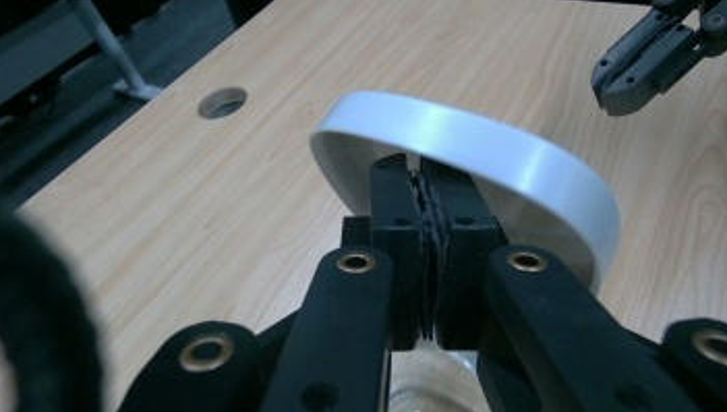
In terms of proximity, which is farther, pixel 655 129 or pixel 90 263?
pixel 90 263

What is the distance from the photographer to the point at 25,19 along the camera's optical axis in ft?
5.18

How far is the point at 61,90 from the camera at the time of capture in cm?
206.7

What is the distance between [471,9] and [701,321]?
46.1cm

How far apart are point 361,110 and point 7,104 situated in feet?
7.64

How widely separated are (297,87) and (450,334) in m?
0.38

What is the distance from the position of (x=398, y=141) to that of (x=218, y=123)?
1.169 feet

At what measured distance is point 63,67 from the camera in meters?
1.96

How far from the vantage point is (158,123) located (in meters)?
0.44

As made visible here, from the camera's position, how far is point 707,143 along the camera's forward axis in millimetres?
292

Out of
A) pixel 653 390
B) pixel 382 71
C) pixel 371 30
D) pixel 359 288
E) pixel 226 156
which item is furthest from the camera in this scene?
pixel 371 30

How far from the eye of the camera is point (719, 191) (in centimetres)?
26.7

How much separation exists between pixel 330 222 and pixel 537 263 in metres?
0.25

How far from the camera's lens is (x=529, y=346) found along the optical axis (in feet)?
0.20

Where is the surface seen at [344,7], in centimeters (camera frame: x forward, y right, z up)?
(51.8, -2.1, 23.1)

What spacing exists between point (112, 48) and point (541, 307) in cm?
198.5

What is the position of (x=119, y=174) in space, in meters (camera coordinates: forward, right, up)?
(0.404, -0.215, 0.028)

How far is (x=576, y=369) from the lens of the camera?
53mm

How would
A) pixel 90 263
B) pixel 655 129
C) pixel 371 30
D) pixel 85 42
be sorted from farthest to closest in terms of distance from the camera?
pixel 85 42 > pixel 371 30 > pixel 90 263 > pixel 655 129

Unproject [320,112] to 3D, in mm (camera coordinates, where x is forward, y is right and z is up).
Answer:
(399, -38, 83)

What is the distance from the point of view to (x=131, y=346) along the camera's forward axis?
0.945 ft

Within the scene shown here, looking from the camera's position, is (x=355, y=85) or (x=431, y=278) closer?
(x=431, y=278)
